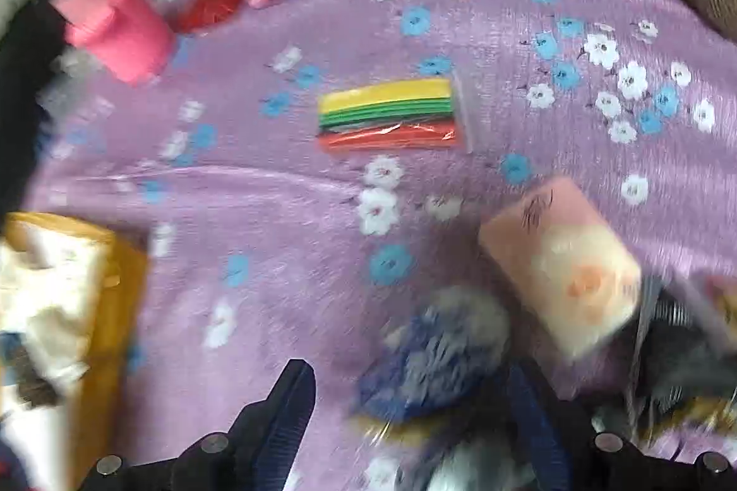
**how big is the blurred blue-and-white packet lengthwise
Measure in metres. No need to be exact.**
0.08 meters

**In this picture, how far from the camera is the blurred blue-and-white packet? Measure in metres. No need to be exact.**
0.17 meters

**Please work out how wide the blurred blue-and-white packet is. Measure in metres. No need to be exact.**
0.04 meters

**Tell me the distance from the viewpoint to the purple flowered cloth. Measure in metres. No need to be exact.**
0.23 meters

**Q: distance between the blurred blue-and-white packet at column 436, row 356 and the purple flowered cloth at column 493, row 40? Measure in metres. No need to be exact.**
0.21 meters

